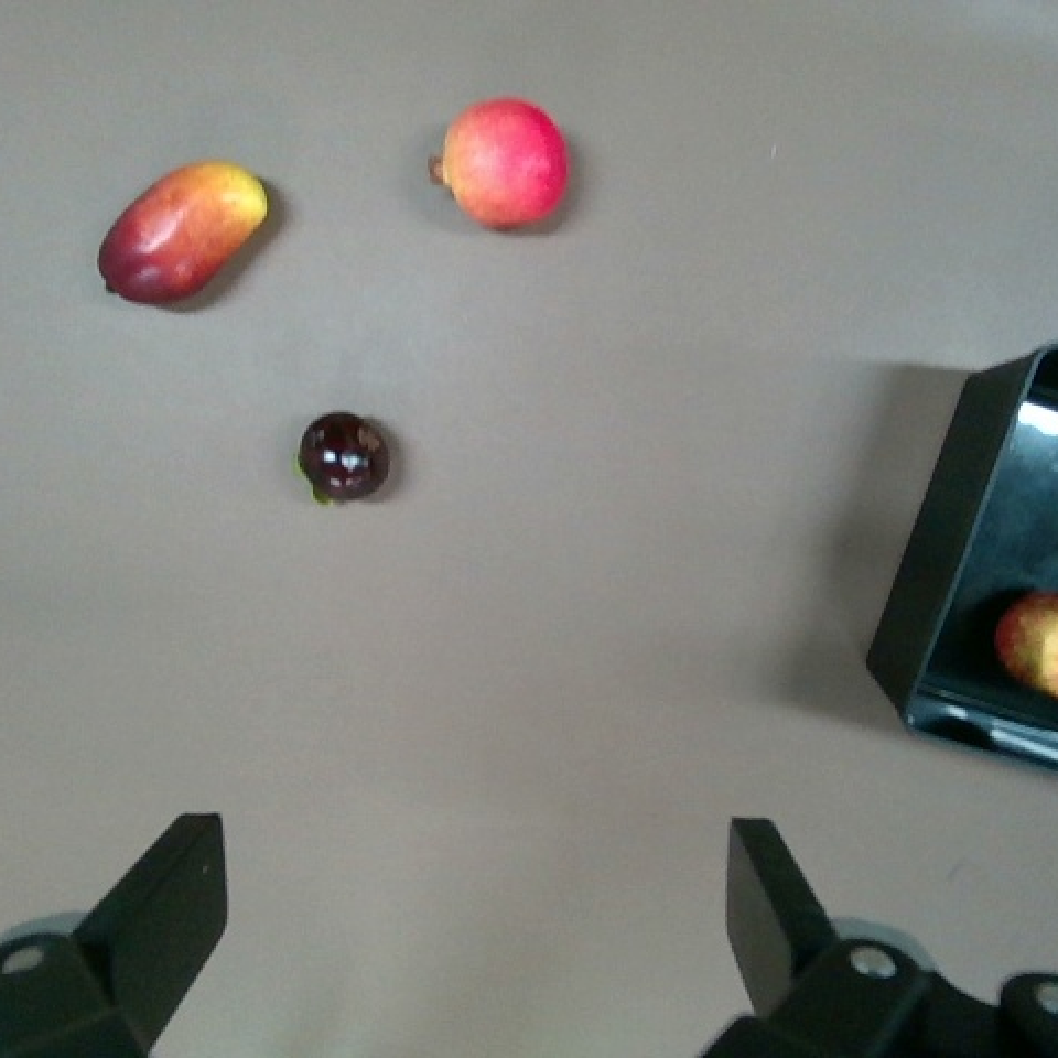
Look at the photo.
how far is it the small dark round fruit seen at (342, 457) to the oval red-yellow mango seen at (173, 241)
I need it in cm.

17.4

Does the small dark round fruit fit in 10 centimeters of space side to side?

yes

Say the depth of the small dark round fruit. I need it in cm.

55.7

